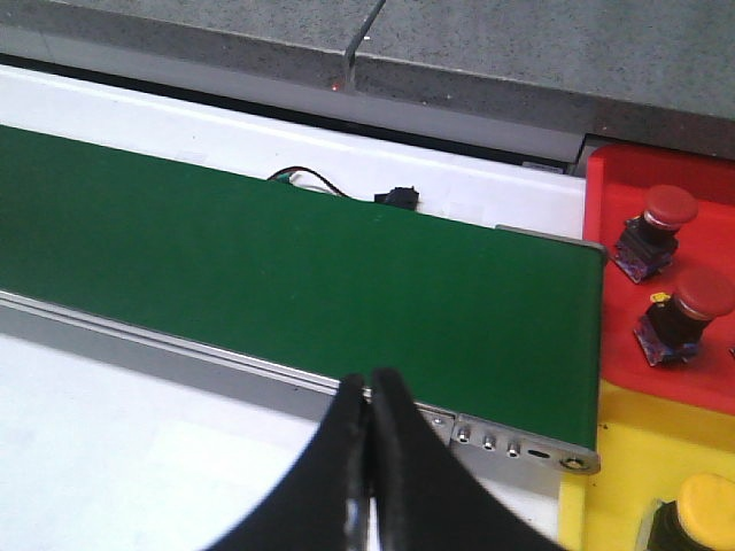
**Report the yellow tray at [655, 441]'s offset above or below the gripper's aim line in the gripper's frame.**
Down by 17.3 cm.

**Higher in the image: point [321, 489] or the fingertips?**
The fingertips.

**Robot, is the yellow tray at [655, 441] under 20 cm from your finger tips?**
No.

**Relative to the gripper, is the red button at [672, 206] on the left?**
No.

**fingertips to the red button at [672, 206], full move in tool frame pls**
Right by 21.7 cm, down by 3.5 cm and forward by 30.3 cm.

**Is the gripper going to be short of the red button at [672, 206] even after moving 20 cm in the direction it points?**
Yes.

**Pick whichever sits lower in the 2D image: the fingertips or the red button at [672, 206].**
The fingertips.

